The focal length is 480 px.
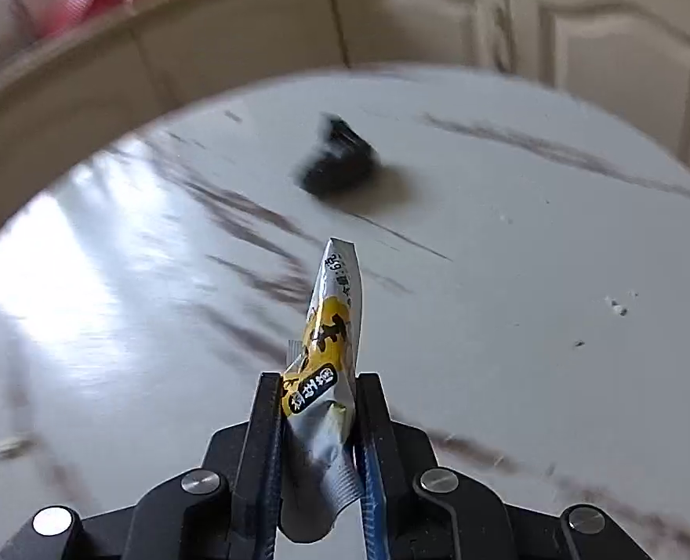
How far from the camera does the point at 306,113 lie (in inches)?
15.62

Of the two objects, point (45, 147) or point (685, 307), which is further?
point (45, 147)

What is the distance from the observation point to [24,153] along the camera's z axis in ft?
1.966

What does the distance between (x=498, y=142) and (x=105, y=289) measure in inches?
10.99

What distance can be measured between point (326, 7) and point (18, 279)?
846 millimetres

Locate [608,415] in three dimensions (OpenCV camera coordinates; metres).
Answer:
(0.104, 0.053, 0.165)

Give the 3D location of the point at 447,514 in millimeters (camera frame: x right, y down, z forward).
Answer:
(18, 39, 73)

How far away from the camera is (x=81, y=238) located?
33.6 centimetres

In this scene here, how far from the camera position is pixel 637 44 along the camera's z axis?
0.557 metres

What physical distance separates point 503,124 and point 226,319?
23.5 centimetres

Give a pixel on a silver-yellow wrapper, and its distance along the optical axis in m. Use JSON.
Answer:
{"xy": [326, 390], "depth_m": 0.108}

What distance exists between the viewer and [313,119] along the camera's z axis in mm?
385

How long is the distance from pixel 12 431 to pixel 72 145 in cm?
58.7

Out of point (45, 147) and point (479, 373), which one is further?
point (45, 147)

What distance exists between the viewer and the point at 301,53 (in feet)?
2.982

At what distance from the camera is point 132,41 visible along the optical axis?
0.655m

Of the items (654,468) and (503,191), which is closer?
(654,468)

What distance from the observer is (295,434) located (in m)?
0.105
